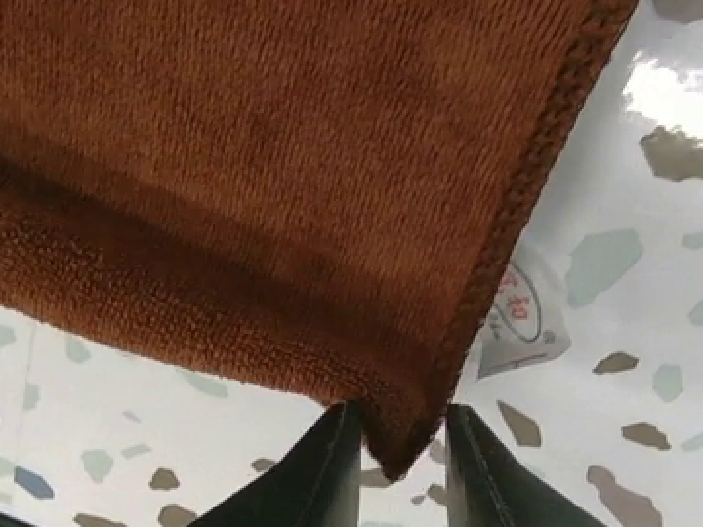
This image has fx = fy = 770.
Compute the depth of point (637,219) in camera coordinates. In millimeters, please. Estimated at 153 millimeters.
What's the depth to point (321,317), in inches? Point (321,317) sits about 6.7 inches away.
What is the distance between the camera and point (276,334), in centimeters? Its depth is about 16.9 centimeters.
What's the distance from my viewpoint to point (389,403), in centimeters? Close to 16.7 centimeters.
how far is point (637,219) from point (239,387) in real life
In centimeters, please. I get 11.0 centimeters.
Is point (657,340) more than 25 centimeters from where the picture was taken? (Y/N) N.
